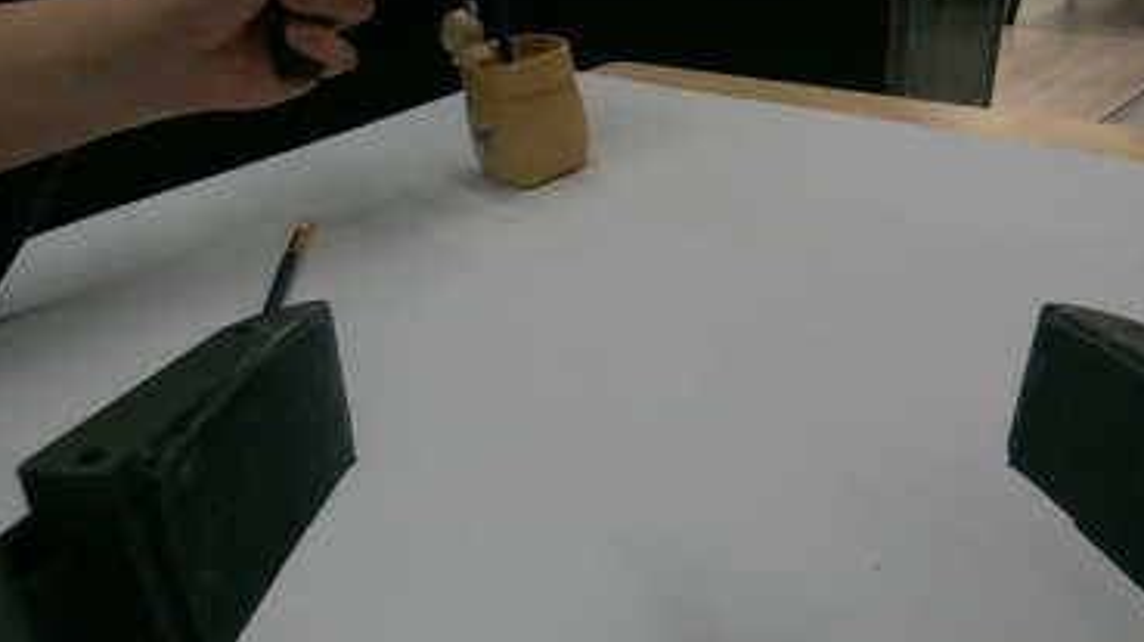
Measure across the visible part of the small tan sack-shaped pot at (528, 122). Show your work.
Real size: about 7.2 cm
Edge pixels: (468, 124), (580, 98)
Size in pixels = sqrt((580 - 468)^2 + (124 - 98)^2) = 115 px
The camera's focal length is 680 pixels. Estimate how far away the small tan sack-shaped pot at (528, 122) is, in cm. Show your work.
Depth = focal length * real size / size in pixels = 680 * 7.2 / 115 = 42.6 cm
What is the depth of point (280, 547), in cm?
7.5
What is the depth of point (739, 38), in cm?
147.3
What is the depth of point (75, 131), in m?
0.331
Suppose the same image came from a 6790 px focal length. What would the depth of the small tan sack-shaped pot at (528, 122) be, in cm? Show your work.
Depth = focal length * real size / size in pixels = 6790 * 7.2 / 115 = 425.1 cm
